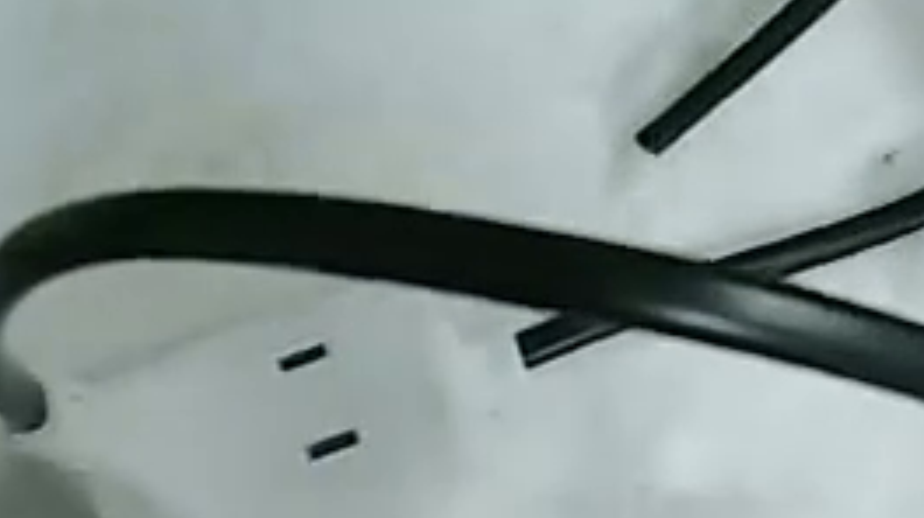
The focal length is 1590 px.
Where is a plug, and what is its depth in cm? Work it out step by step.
Pixel: (264, 439)
Endpoints: (85, 492), (444, 387)
Size in pixels = √((444 − 85)² + (492 − 387)²) = 374 px
Actual size ≈ 5.1 cm
Depth = focal length × actual size ÷ size in pixels = 1590 × 5.1 ÷ 374 = 21.7 cm
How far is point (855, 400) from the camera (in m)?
0.22
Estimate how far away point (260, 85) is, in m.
0.23
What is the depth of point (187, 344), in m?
0.22
